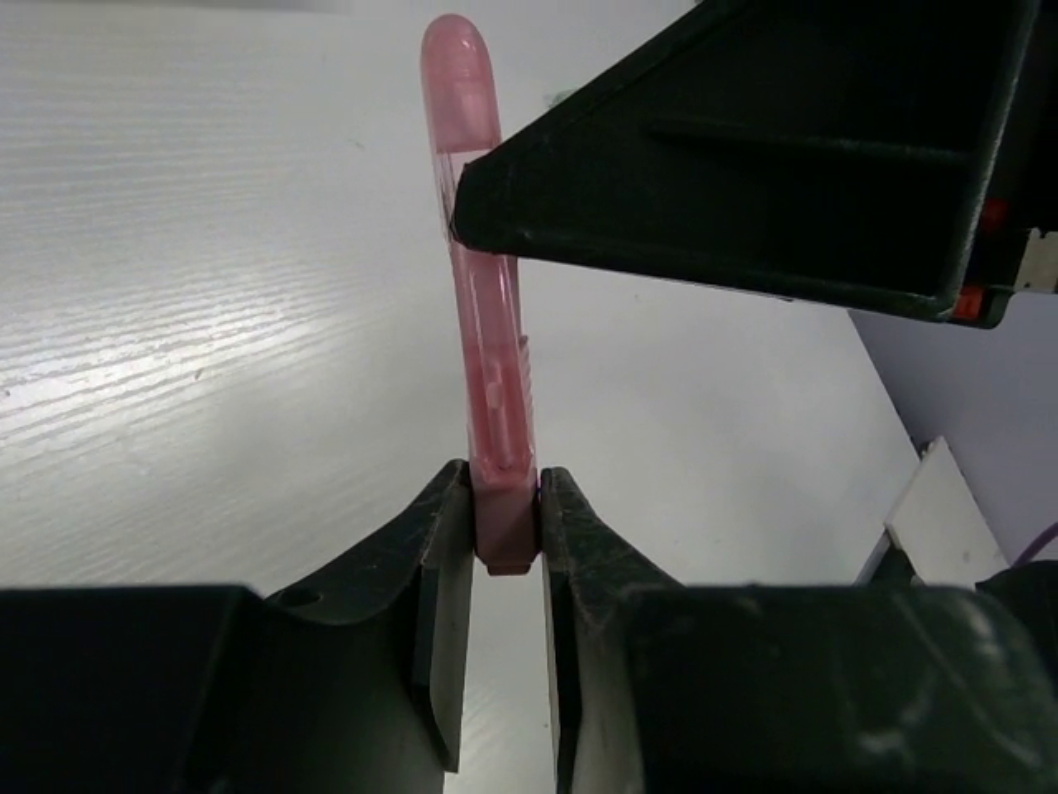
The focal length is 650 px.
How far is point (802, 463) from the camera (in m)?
0.449
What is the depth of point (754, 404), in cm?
43.3
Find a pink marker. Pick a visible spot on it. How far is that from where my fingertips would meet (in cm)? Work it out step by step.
Where the fingertips would meet: at (508, 476), depth ≈ 14.9 cm
Pink marker: at (457, 70), depth ≈ 11.0 cm
Forward = object depth - fingertip depth = 11.0 - 14.9 = -3.9 cm
Right of the fingertips ≈ -0.7 cm
Down from the fingertips ≈ -7.4 cm
Straight-line distance = √(forward² + right² + down²) = √((-3.9)² + (-0.7)² + (-7.4)²) = 8.4 cm
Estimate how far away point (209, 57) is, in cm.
25.2
